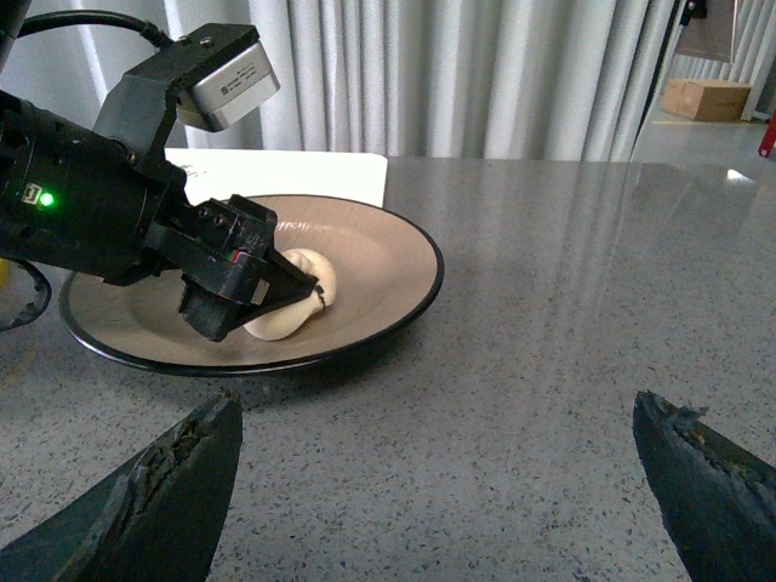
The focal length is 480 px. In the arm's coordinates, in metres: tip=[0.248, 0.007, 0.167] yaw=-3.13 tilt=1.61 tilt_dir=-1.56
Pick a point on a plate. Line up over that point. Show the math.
Plate: at (389, 267)
Going straight down, the gripper lands: below the picture
Offset right in the picture ≈ -0.008 m
Offset up in the picture ≈ 0.219 m
Picture right, in the arm's axes = (cos(yaw), sin(yaw)) = (cos(-3.13), sin(-3.13)) = (-1.000, -0.012)
Picture up, in the arm's axes = (-sin(yaw), cos(yaw)) = (0.012, -1.000)
Move = offset right * picture right + offset up * picture up = -0.008 * (-1.000, -0.012) + 0.219 * (0.012, -1.000) = (0.011, -0.219) m
Goal = tip + move = (0.248, 0.007) + (0.011, -0.219) = (0.259, -0.212) m
Distance to move = sqrt(0.011^2 + (-0.219)^2) = 0.219 m
Already lined up (within 0.02 m)? 0.219 >= 0.02, so no
